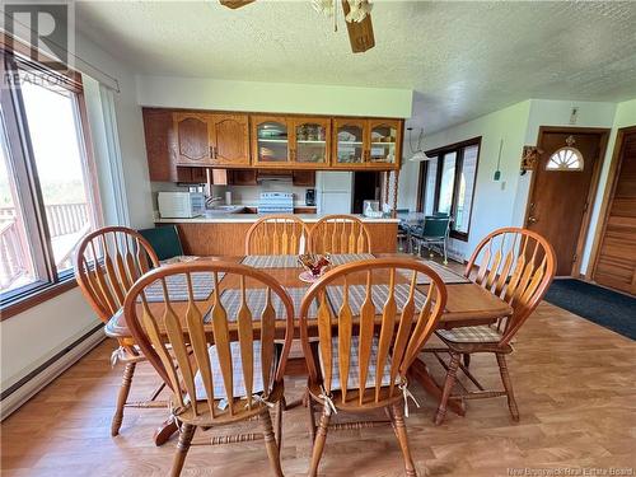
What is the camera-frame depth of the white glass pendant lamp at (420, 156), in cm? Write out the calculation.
Edge pixels: (408, 160), (428, 156)
Real span across the line of sight ~ 33.3 cm
Span in pixels = sqrt((428 - 408)**2 + (160 - 156)**2) = 20 px
Focal length ~ 260 px
Depth = focal length * real span / span in pixels = 260 * 33.3 / 20 = 432.9 cm
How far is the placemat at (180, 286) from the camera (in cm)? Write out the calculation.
Edge pixels: (146, 298), (224, 274)
Real span across the line of sight ~ 40.0 cm
Span in pixels = sqrt((224 - 146)**2 + (298 - 274)**2) = 82 px
Depth = focal length * real span / span in pixels = 260 * 40.0 / 82 = 126.8 cm
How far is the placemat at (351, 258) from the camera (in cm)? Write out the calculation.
Edge pixels: (329, 259), (374, 257)
Real span across the line of sight ~ 31.0 cm
Span in pixels = sqrt((374 - 329)**2 + (259 - 257)**2) = 45 px
Depth = focal length * real span / span in pixels = 260 * 31.0 / 45 = 179.1 cm
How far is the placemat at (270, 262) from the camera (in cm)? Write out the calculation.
Edge pixels: (241, 261), (298, 261)
Real span across the line of sight ~ 36.9 cm
Span in pixels = 298 - 241 = 57 px
Depth = focal length * real span / span in pixels = 260 * 36.9 / 57 = 168.3 cm
